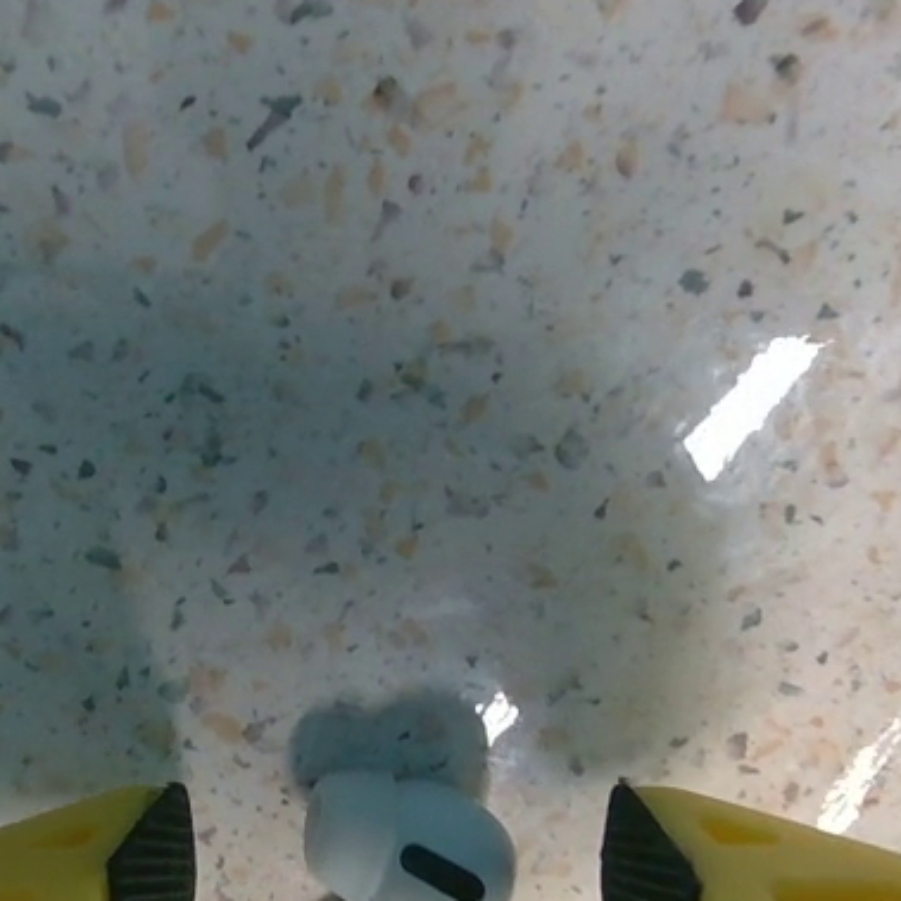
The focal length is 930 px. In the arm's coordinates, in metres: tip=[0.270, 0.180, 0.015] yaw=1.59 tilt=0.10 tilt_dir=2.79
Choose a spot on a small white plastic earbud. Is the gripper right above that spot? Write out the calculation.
Small white plastic earbud: at (414, 857)
Where the gripper would land: (397, 835)
Gap right in the picture ≈ 0.002 m
Gap up in the picture ≈ 0.001 m
Picture right, in the arm's axes = (cos(yaw), sin(yaw)) = (cos(1.59), sin(1.59)) = (-0.019, 1.000)
Picture up, in the arm's axes = (-sin(yaw), cos(yaw)) = (-1.000, -0.019)
Move = gap right * picture right + gap up * picture up = 0.002 * (-0.019, 1.000) + 0.001 * (-1.000, -0.019) = (-0.001, 0.002) m
Goal = tip + move = (0.270, 0.180) + (-0.001, 0.002) = (0.269, 0.182) m
Distance to move = sqrt((-0.001)^2 + 0.002^2) = 0.002 m
Lined up (within 0.02 m)? 0.002 < 0.02, so yes
